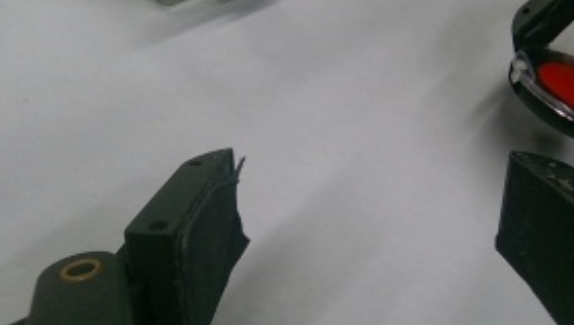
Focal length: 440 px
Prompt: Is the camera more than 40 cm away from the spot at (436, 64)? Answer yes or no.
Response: no

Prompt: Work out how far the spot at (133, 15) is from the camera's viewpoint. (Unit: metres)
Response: 0.182

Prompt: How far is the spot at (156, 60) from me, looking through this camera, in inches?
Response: 6.7

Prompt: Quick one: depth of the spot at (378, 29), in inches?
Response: 8.3

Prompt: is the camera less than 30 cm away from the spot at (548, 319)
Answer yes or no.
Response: yes

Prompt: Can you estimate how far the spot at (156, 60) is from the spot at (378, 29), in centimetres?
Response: 10.4

